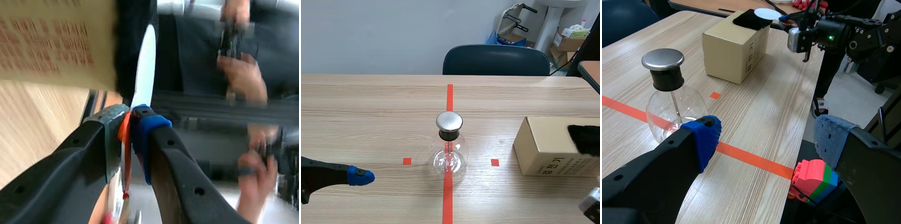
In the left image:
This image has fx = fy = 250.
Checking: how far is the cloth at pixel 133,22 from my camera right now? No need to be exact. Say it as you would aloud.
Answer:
Eleven centimetres.
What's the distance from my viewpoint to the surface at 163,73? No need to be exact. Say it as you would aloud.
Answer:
Eighty-nine centimetres.
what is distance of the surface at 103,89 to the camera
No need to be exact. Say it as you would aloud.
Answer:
Fifteen centimetres.
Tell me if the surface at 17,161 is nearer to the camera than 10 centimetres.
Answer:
No.
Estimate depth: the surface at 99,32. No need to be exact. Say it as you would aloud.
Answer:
Twelve centimetres.
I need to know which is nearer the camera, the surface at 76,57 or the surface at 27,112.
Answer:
The surface at 76,57.
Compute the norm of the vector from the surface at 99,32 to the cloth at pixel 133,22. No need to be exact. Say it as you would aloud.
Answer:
Two centimetres.
